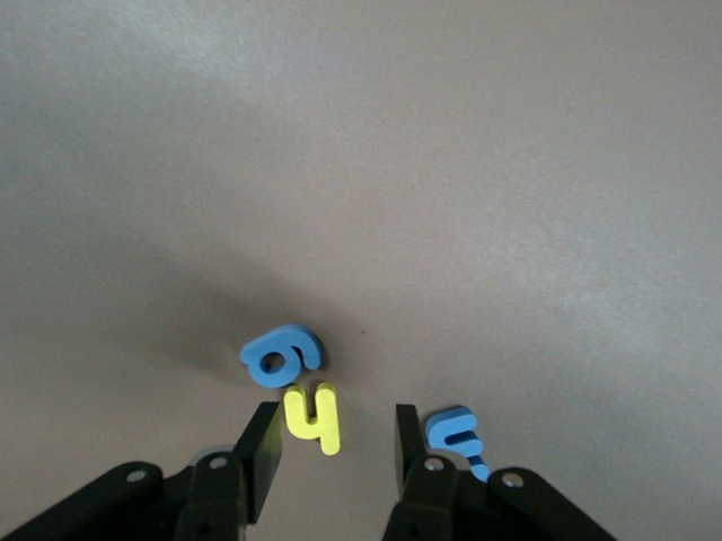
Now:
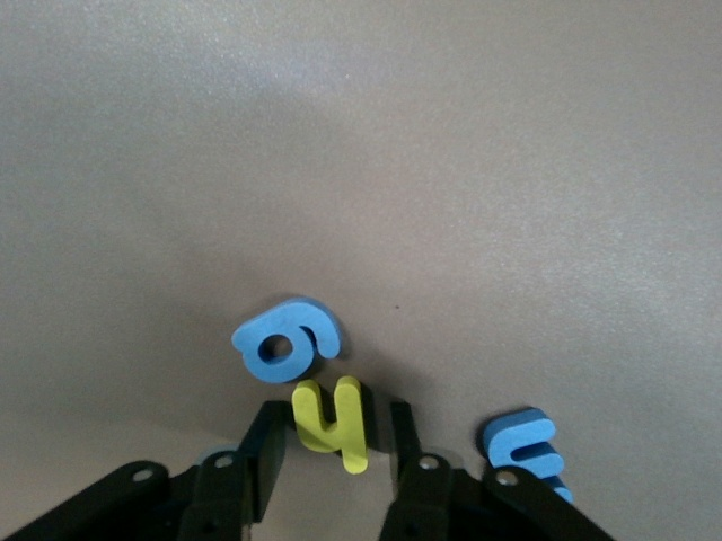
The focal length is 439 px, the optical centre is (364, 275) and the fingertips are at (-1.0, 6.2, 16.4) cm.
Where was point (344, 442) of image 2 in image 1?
[322, 432]
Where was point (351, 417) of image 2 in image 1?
[328, 413]
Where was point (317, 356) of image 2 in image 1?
[303, 368]
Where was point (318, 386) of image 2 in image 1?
[303, 389]
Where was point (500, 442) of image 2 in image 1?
[436, 431]
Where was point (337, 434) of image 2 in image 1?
[317, 426]
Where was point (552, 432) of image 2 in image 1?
[474, 424]
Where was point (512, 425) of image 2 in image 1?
[446, 419]
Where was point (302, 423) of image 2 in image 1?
[291, 418]
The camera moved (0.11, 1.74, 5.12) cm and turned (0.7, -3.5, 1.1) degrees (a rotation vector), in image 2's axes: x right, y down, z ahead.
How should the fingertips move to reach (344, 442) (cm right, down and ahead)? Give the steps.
Same point in image 1: (322, 432)
Lens distortion: small
Corrected for the turn = (322, 432) rotated by (-0.7, 3.5, -1.1) degrees = (352, 438)
Disparity in x = 352 - 344 = 8 px, too small to triangulate
Depth by eye ≈ 14.8 cm
Right of the camera = (x - centre x) · depth / focal length = (344 - 364) · 14.8 / 439 = -0.7 cm
Down from the camera = (y - centre y) · depth / focal length = (442 - 275) · 14.8 / 439 = 5.6 cm
From the fingertips = (right, down, depth) - fingertips = (-0.7, 5.6, 14.8) - (-1.0, 6.2, 16.4) = (0.3, -0.6, -1.6) cm
Between the fingers? yes
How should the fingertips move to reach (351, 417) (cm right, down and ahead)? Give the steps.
Same point in image 1: (328, 413)
Lens distortion: small
Corrected for the turn = (328, 413) rotated by (-0.7, 3.5, -1.1) degrees = (358, 419)
Disparity in x = 358 - 351 = 7 px, too small to triangulate
Depth by eye ≈ 14.6 cm
Right of the camera = (x - centre x) · depth / focal length = (351 - 364) · 14.6 / 439 = -0.4 cm
Down from the camera = (y - centre y) · depth / focal length = (417 - 275) · 14.6 / 439 = 4.7 cm
From the fingertips = (right, down, depth) - fingertips = (-0.4, 4.7, 14.6) - (-1.0, 6.2, 16.4) = (0.6, -1.5, -1.8) cm
Between the fingers? maybe
